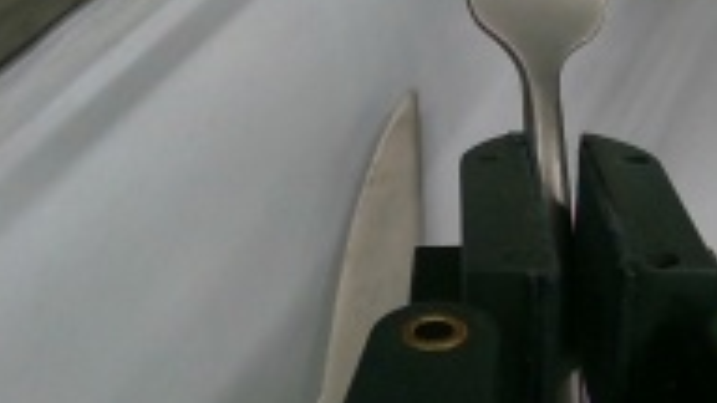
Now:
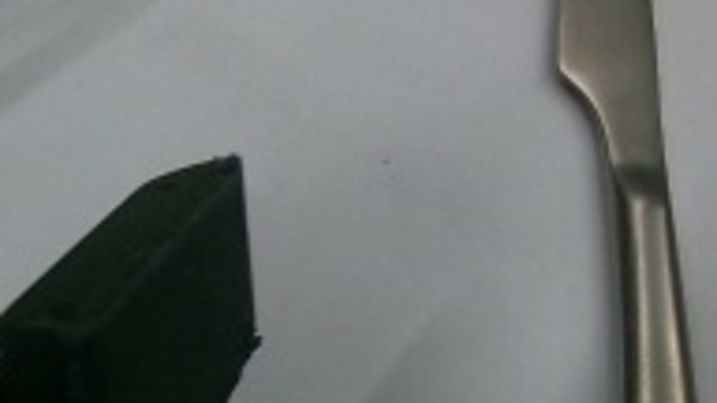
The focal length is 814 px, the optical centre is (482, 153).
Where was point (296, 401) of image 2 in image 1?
out of view
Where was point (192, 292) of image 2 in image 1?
on the gripper
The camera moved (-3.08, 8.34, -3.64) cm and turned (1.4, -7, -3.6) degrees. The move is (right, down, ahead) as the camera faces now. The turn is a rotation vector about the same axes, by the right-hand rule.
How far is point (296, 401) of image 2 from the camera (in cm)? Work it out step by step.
Match in image 1: out of view, so can't triangulate
Estimated depth ≈ 12.6 cm
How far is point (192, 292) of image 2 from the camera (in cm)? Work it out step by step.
Match in image 1: it moves with the camera, so can't triangulate
Estimated depth ≈ 7.7 cm
